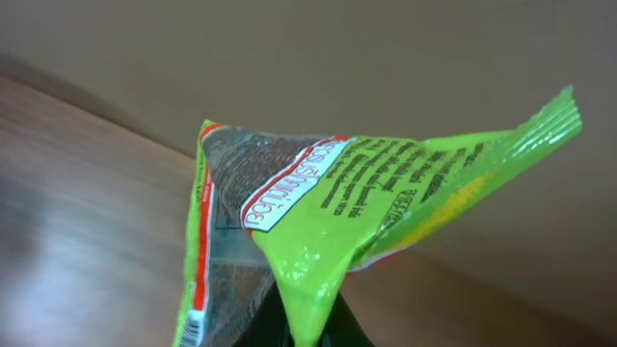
Query: Is the distance from the camera to pixel (x=513, y=235) smaller than the distance from the camera to pixel (x=147, y=101)? Reply YES or NO.
Result: YES
Query: pixel (x=503, y=272) or pixel (x=350, y=124) nearer to camera
Result: pixel (x=350, y=124)
Query: Which would the camera see as farther away: pixel (x=90, y=40) or pixel (x=79, y=282)?
Result: pixel (x=90, y=40)
Query: how far away is pixel (x=223, y=27) from the camera in this shot
Result: 445 mm
Query: How far from pixel (x=503, y=272) is pixel (x=223, y=27)?
Result: 637 mm
